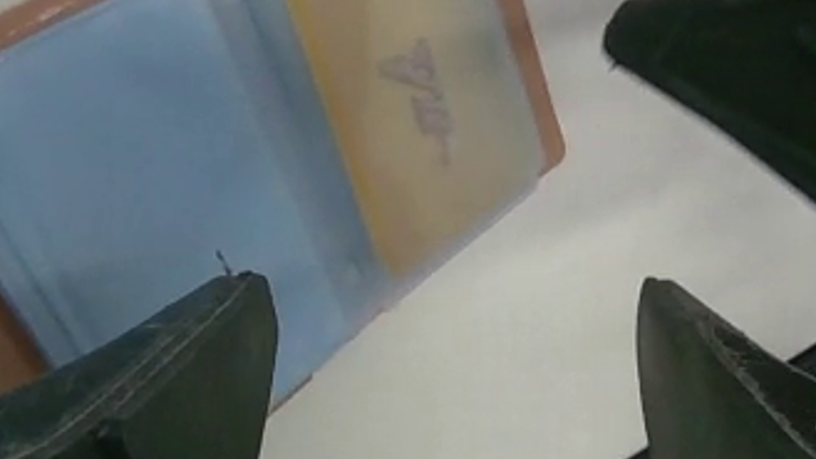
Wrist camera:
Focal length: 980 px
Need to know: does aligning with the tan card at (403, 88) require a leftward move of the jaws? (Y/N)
Y
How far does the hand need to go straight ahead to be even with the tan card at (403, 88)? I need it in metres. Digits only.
0.082
